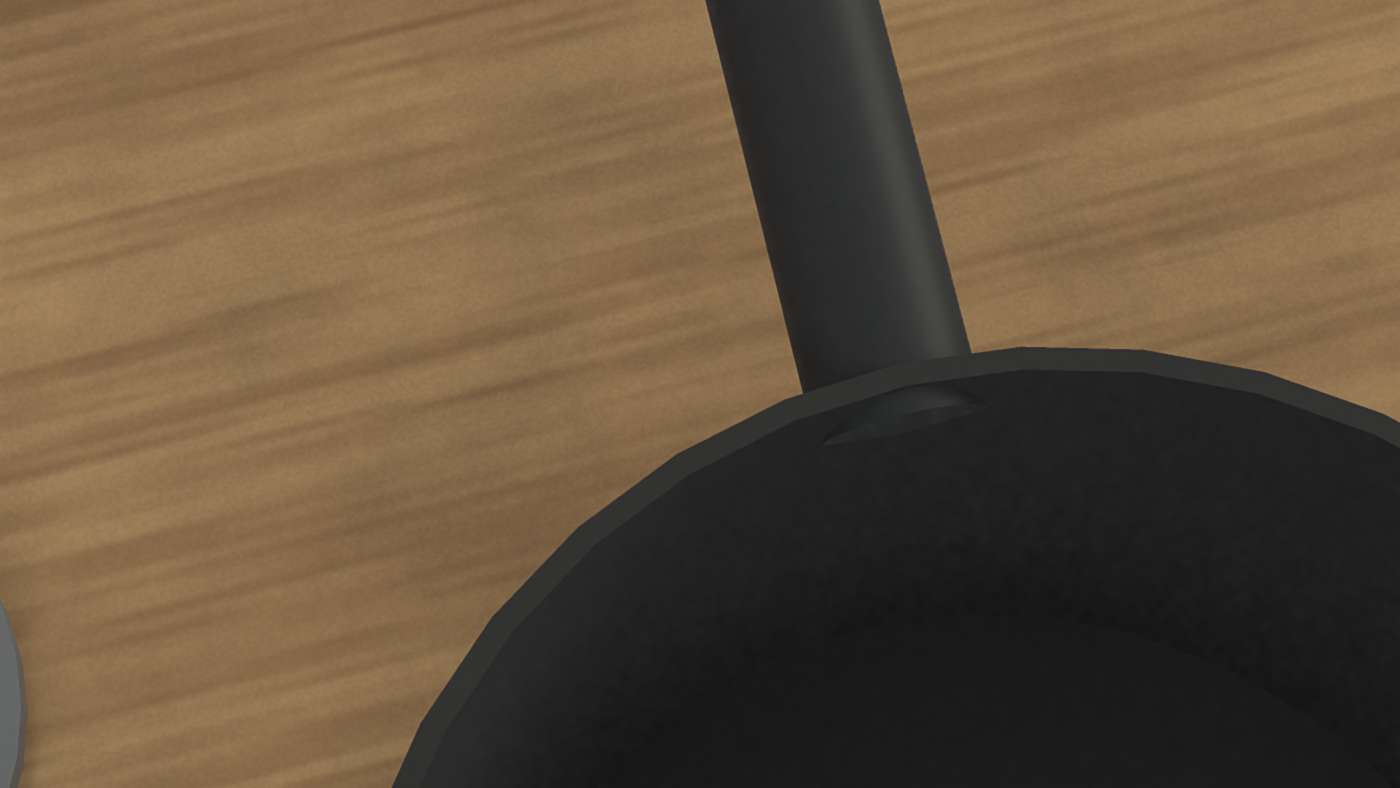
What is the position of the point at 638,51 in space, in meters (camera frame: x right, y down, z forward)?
(-0.011, -0.059, 0.430)

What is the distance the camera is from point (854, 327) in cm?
30.6

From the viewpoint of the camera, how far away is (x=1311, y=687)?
0.37 metres

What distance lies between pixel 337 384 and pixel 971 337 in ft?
0.34

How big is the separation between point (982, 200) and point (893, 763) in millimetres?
98

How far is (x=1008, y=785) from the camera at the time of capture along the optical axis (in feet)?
1.24

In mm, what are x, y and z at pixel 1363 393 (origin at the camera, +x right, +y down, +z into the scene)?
(107, 0, 406)

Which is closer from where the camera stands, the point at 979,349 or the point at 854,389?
the point at 854,389

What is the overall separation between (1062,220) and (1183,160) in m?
0.02

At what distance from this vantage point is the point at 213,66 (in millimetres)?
429

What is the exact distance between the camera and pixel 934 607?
383mm

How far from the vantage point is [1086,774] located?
378 millimetres

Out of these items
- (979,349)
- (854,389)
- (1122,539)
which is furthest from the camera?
(979,349)

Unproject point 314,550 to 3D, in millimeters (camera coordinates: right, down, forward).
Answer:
(-61, 25, 396)

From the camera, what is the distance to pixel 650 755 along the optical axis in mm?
379

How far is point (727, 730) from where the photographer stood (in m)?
0.38

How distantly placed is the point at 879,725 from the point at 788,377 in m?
0.06

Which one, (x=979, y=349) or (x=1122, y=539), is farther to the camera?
(x=979, y=349)

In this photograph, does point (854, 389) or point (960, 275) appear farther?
point (960, 275)

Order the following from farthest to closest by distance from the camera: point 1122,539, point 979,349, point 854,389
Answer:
1. point 979,349
2. point 1122,539
3. point 854,389

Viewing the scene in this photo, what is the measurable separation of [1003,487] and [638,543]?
5.9cm

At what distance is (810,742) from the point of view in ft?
1.25

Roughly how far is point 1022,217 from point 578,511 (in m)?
0.09
